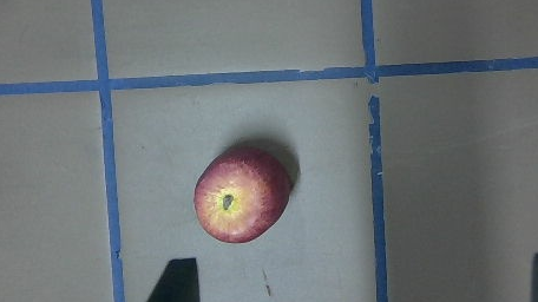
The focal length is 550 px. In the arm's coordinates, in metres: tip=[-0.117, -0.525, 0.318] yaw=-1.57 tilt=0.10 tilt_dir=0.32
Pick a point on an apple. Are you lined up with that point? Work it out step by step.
Apple: at (241, 194)
Spot straight below the gripper: (348, 129)
Error right in the picture ≈ -0.086 m
Error up in the picture ≈ -0.044 m
Picture right, in the arm's axes = (cos(yaw), sin(yaw)) = (cos(-1.57), sin(-1.57)) = (0.001, -1.000)
Picture up, in the arm's axes = (-sin(yaw), cos(yaw)) = (1.000, 0.001)
Move = error right × picture right + error up × picture up = -0.086 × (0.001, -1.000) + (-0.044) × (1.000, 0.001) = (-0.044, 0.086) m
Target = tip + move = (-0.117, -0.525) + (-0.044, 0.086) = (-0.161, -0.439) m
Length of the move = √((-0.044)² + 0.086²) = 0.097 m
Lined up (within 0.02 m)? 0.097 ≥ 0.02, so no
